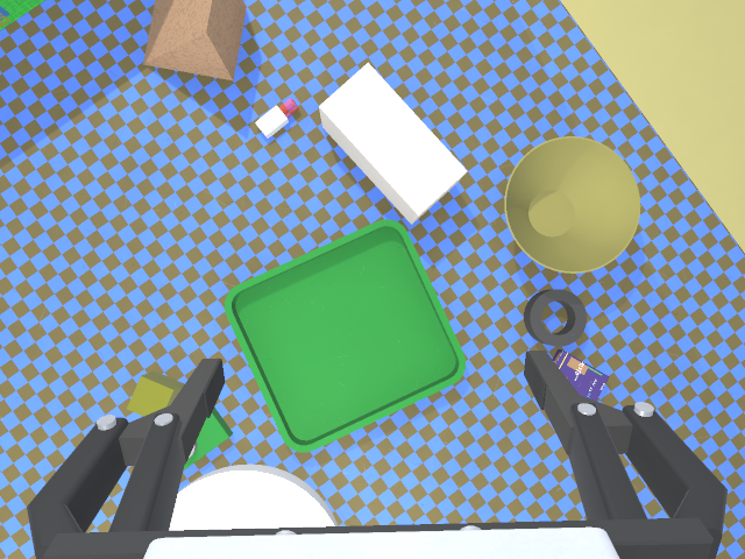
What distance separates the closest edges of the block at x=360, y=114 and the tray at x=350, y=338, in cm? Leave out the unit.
1.0
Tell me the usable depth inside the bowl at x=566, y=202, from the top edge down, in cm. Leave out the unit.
5.0
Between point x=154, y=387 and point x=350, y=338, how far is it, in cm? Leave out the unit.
18.0
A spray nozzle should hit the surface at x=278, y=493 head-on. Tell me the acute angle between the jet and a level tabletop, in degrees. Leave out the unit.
56
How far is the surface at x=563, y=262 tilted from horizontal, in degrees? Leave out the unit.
57
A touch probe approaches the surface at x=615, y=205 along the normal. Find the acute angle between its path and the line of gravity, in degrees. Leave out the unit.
55
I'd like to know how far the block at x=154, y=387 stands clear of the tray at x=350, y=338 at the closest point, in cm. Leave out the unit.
6.6
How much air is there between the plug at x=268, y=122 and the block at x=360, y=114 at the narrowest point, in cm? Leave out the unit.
2.8
